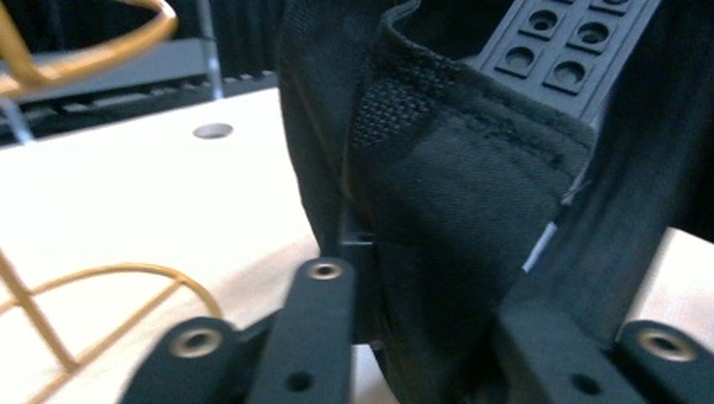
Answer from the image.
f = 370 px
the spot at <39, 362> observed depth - 0.21 m
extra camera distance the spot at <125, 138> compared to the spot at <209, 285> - 0.16 m
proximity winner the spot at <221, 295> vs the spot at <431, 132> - the spot at <431, 132>
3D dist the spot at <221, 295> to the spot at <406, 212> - 0.22 m
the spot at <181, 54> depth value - 1.61 m
